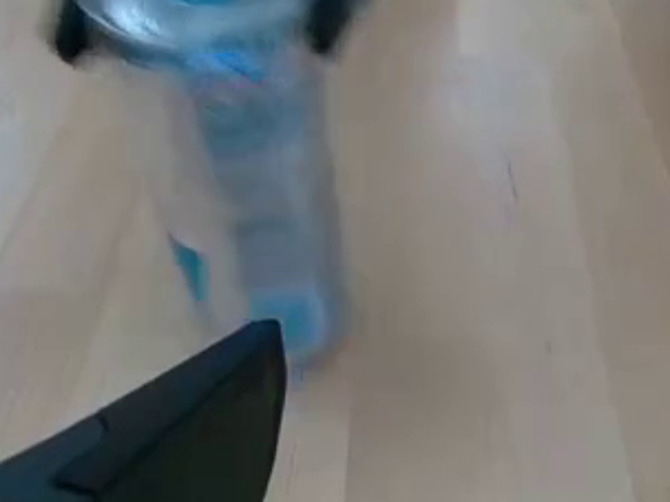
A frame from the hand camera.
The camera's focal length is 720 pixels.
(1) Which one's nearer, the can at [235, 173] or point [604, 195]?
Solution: the can at [235, 173]
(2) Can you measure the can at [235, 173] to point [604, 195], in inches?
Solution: 7.5 inches
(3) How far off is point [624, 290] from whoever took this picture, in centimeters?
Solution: 27.3 centimeters
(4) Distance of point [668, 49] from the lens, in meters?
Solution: 0.375 meters
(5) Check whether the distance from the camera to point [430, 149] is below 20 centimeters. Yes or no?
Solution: no
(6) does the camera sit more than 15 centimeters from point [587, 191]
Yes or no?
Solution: yes
